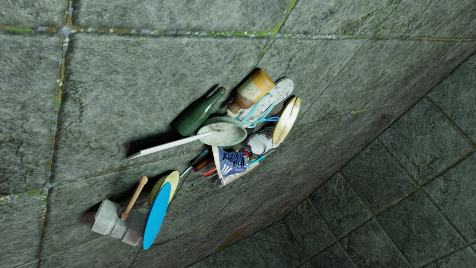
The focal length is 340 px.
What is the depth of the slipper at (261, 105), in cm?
109.7
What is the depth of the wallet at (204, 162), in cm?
126.7
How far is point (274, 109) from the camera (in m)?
1.18
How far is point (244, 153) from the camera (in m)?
1.34
